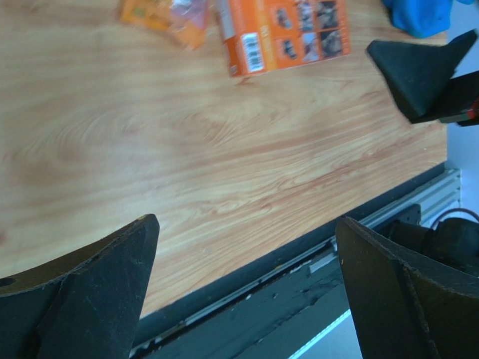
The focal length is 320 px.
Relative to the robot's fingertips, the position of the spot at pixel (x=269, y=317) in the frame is lower.
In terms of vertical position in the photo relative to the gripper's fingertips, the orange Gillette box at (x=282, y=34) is further up.
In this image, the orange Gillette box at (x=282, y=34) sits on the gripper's right.
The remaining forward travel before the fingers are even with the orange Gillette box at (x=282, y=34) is 0.256 m.
